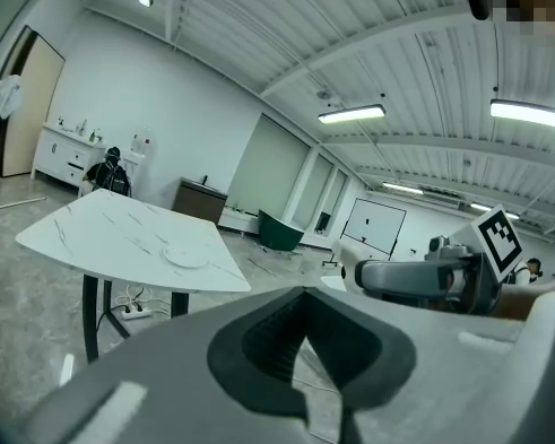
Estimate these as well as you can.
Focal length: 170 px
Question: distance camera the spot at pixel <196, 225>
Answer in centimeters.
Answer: About 94.1 centimeters

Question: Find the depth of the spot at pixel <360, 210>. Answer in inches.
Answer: About 135.2 inches

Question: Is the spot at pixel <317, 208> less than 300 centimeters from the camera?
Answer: No

